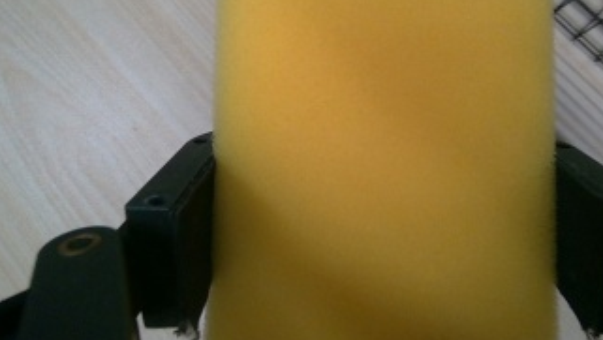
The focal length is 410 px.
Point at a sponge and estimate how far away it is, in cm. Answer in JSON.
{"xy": [382, 145], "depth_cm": 7.6}
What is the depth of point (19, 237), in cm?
17.1
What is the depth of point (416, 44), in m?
0.076
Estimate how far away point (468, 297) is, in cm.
7.6
